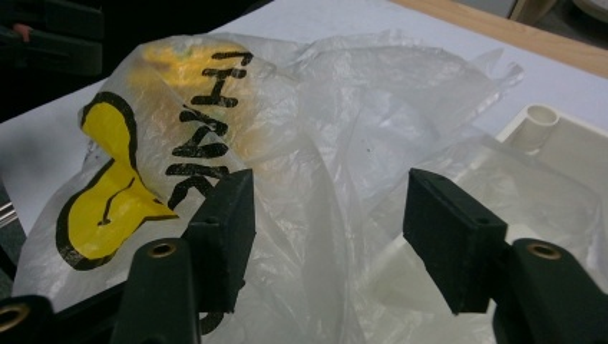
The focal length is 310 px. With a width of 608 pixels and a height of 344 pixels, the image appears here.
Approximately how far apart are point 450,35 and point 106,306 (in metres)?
0.438

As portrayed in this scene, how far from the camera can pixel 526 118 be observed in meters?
0.181

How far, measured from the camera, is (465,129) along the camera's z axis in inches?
11.05

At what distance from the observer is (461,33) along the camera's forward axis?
0.384 m

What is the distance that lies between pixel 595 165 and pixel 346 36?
0.278 m

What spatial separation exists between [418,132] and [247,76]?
170mm

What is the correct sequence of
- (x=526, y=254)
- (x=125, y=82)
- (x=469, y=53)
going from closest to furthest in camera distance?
(x=526, y=254) < (x=125, y=82) < (x=469, y=53)

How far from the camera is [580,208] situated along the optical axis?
0.640 ft

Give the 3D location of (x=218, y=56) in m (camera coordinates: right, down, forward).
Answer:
(-0.050, -0.068, 0.184)

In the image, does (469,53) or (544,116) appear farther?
(469,53)

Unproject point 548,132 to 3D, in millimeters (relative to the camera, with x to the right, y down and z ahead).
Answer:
(145, -23, 183)

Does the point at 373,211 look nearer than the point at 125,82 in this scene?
No

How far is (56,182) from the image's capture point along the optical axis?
275mm

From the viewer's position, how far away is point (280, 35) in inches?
15.97

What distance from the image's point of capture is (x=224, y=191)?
0.268 ft

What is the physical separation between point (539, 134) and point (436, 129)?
0.097 m

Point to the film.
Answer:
(323, 142)

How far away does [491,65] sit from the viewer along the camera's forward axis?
341mm
